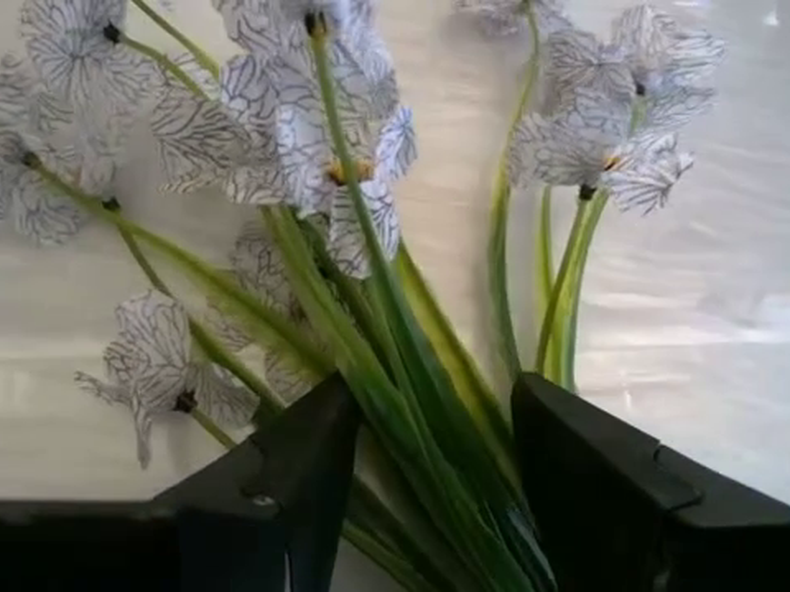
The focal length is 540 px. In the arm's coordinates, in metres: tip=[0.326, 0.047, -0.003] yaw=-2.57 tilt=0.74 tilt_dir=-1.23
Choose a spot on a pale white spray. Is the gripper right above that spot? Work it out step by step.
Pale white spray: at (282, 134)
Where the gripper would land: (417, 395)
Offset right in the image ≈ -0.031 m
Offset up in the image ≈ 0.044 m
Image right, in the arm's axes = (cos(yaw), sin(yaw)) = (cos(-2.57), sin(-2.57)) = (-0.841, -0.541)
Image up, in the arm's axes = (-sin(yaw), cos(yaw)) = (0.541, -0.841)
Move = offset right * image right + offset up * image up = -0.031 * (-0.841, -0.541) + 0.044 * (0.541, -0.841) = (0.050, -0.020) m
Goal = tip + move = (0.326, 0.047) + (0.050, -0.020) = (0.376, 0.027) m
Distance to move = sqrt(0.050^2 + (-0.020)^2) = 0.054 m
Lined up (within 0.02 m)? 0.054 >= 0.02, so no
